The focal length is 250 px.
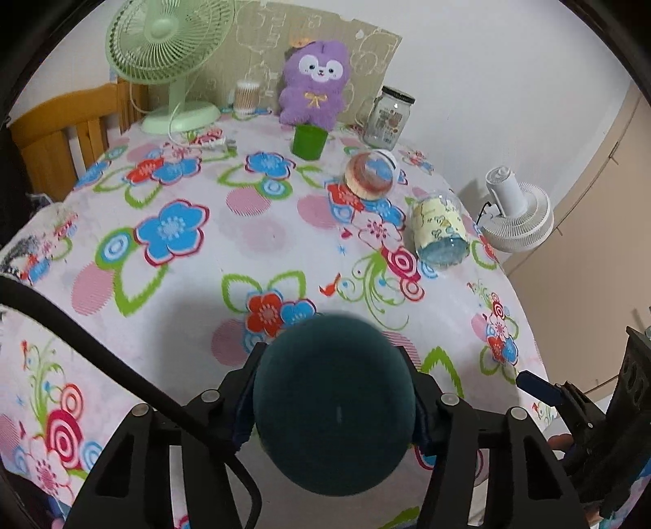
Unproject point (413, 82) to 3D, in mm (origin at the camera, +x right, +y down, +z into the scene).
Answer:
(219, -516, 459)

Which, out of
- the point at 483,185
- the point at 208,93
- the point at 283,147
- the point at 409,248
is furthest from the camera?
the point at 483,185

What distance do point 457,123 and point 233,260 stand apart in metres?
0.738

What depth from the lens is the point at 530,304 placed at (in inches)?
39.05

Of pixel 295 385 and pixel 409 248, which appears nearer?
pixel 295 385

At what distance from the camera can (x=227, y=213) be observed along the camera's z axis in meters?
0.254

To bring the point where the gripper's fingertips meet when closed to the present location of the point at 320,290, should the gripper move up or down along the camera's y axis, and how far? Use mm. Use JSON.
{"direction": "up", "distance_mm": 29}

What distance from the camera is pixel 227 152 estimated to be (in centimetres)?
32.7

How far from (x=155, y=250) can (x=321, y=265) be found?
0.171 metres

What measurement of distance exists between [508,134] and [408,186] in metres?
0.601

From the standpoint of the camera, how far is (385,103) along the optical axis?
1.323 feet

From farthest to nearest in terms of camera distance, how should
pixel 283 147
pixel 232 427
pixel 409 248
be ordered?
pixel 283 147
pixel 409 248
pixel 232 427

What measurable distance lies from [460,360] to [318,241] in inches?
7.85

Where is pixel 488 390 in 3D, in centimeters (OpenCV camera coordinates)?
(17.6, 11.7, 21.6)

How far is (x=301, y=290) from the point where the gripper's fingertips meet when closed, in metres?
0.102

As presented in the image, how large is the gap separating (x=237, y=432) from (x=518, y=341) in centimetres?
36.6

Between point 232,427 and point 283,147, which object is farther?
point 283,147

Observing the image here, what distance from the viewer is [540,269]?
0.930 metres

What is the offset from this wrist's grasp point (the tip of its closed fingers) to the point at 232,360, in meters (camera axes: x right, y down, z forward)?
(-0.072, 0.023, 0.042)

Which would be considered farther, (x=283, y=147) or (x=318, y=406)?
(x=283, y=147)

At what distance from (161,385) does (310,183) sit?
29.7 cm

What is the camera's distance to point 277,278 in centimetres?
22.5

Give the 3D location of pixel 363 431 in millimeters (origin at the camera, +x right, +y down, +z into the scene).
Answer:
(12, 48, 70)

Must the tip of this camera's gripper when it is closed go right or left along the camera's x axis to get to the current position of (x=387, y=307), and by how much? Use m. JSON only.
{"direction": "right", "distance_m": 0.059}

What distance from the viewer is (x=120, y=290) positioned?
16.9 cm

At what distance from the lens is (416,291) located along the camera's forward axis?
265mm

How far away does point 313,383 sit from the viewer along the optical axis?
76 mm
